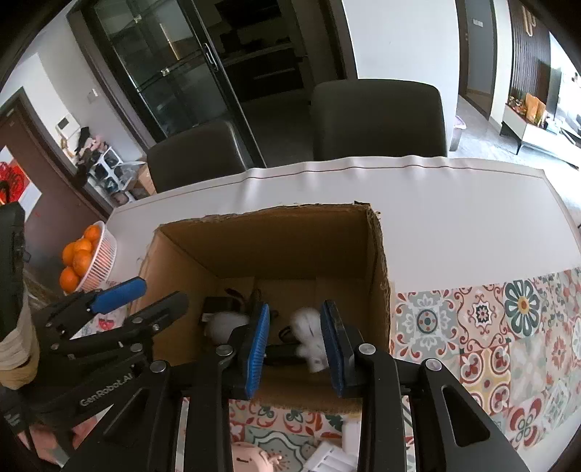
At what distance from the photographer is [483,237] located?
26.9 centimetres

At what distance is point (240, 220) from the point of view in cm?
20.6

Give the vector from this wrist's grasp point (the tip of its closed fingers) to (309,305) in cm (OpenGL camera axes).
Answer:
(1.9, -3.5, -15.6)

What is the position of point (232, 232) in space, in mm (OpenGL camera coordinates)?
(-63, 18, -225)

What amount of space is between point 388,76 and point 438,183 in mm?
926

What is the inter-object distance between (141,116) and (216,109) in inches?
24.62

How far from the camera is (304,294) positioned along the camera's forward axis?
0.296 m

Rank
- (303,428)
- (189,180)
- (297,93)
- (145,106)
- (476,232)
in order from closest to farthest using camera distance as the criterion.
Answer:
(303,428)
(476,232)
(189,180)
(145,106)
(297,93)

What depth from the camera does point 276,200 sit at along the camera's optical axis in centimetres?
42.1

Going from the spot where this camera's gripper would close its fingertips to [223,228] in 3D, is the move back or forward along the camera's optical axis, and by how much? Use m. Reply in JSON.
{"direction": "forward", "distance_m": 0.091}

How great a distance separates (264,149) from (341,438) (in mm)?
2035

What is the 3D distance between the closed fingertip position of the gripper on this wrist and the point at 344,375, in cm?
6.3

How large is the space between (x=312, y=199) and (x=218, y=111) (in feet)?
4.182

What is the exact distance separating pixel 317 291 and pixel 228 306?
118mm

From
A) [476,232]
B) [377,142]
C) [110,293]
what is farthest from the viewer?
[377,142]

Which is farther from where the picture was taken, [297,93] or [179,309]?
[297,93]

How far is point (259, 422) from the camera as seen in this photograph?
0.731 ft

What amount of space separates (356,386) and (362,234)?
15.5 cm

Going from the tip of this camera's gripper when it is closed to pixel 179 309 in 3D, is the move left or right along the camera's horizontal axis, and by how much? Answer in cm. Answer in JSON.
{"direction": "left", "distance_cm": 8.1}

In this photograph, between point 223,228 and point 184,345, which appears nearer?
point 223,228

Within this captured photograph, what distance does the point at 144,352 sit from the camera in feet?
0.270

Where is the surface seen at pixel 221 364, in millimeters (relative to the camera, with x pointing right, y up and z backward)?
(-26, -41, -70)

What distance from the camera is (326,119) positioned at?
526 millimetres

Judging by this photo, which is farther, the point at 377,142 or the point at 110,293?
the point at 377,142

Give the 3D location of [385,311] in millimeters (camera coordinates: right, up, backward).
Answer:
(56, -38, -126)

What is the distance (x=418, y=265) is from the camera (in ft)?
0.927

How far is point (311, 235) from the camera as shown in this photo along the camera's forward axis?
0.213 metres
